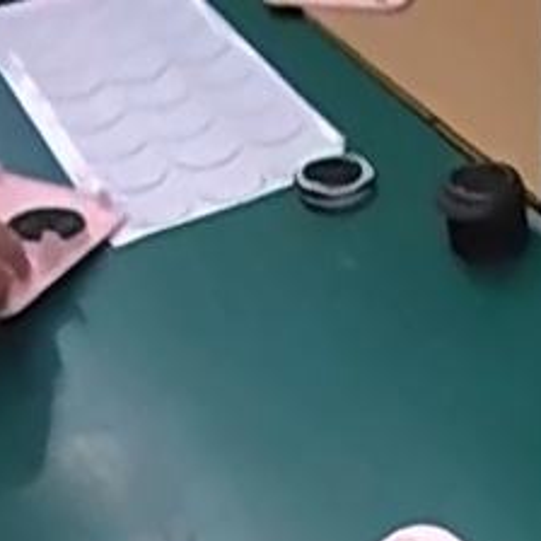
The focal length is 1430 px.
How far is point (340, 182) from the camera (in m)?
0.74
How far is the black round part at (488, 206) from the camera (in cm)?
69.3
